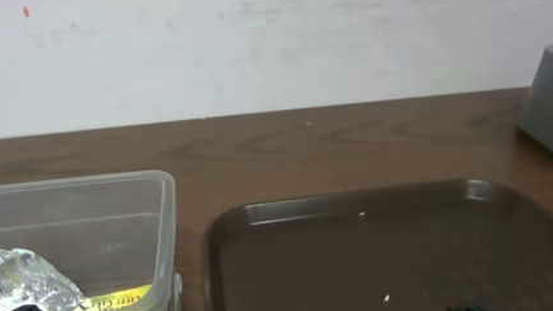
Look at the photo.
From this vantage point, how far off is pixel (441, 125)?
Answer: Approx. 56.6 centimetres
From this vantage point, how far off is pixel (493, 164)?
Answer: Approx. 47.6 centimetres
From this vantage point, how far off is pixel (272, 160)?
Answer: Approx. 49.6 centimetres
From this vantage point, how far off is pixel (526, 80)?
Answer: Approx. 68.7 centimetres
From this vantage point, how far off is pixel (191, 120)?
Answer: Approx. 60.3 centimetres
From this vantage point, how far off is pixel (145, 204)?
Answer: Approx. 29.3 centimetres
